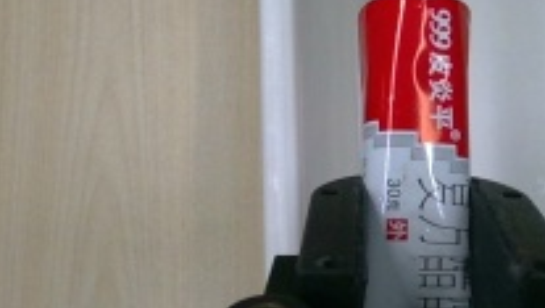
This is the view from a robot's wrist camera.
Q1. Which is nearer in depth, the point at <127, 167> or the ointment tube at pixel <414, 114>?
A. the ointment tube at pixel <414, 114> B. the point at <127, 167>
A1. A. the ointment tube at pixel <414, 114>

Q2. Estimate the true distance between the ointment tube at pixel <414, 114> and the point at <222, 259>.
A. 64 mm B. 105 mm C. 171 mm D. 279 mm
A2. C. 171 mm

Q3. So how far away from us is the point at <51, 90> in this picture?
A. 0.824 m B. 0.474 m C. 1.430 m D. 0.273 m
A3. D. 0.273 m

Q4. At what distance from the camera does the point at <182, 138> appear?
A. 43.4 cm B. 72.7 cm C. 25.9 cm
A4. C. 25.9 cm

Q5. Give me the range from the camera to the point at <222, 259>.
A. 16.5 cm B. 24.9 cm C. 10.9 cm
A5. B. 24.9 cm

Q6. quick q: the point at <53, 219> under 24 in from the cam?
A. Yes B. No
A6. A. Yes

